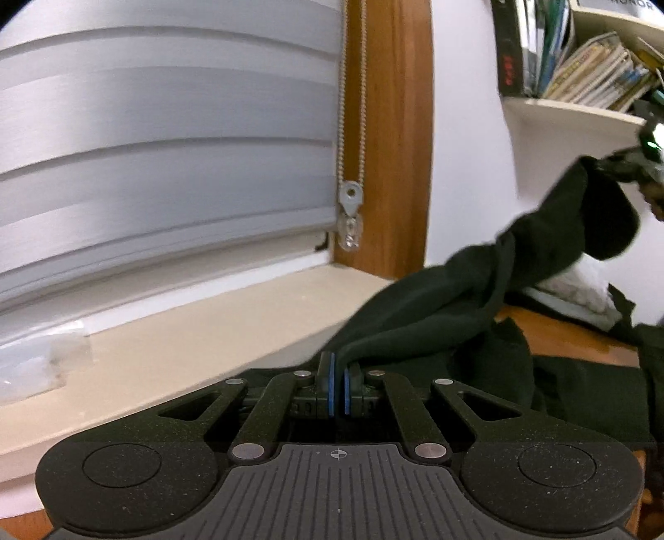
1. Tell me how far into the scene the surface at 435,454 sits, measured from the camera.
5.4 centimetres
2. Tell me how far into the scene the surface at 342,131 sits, measured from the camera.
36.7 centimetres
3. Tell me how far into the scene the surface at 268,487 sits, measured from the camera.
4.6 centimetres
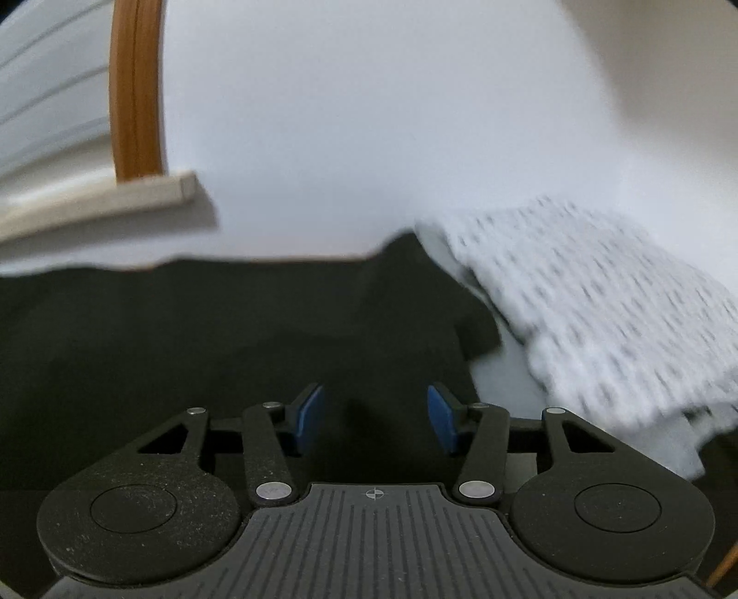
4. Tell me how far into the scene the surface at 596,150 sits, measured from the camera.
31.8 centimetres
5. Tell me how far into the scene the surface at 333,216 sits, measured from the camera.
32.9 centimetres
6. Tell me how far into the scene the surface at 180,461 sits, measured from the camera.
6.3 centimetres
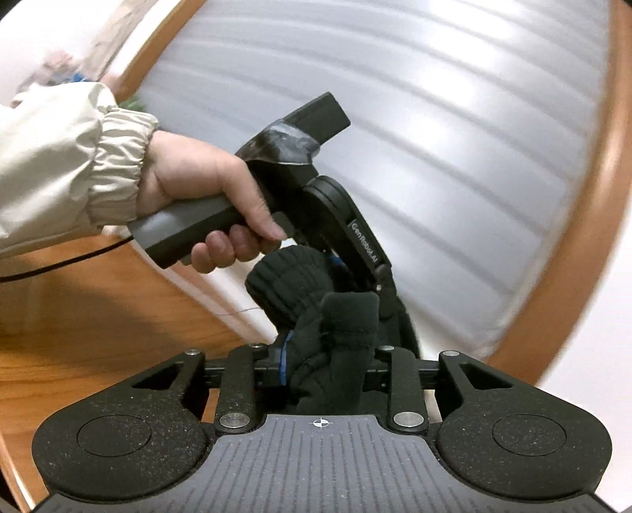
7. Tell me how far into the scene the surface at 411,407 sits, measured from the camera.
6.2 centimetres
8. Tell me how far into the scene the surface at 410,179 sits, measured from the camera.
44.0 centimetres
9. Tell me how far into the scene the surface at 247,158 sits, measured from the camera.
20.5 centimetres
